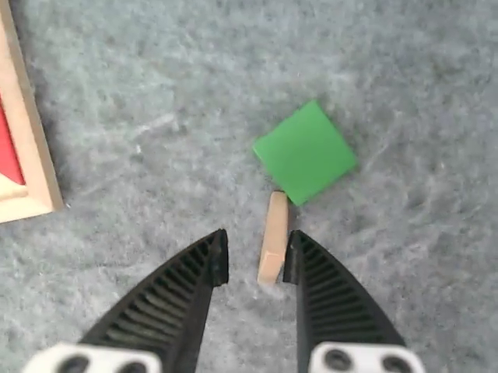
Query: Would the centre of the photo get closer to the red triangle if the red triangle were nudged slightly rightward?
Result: yes
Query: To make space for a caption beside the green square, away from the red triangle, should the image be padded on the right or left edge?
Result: right
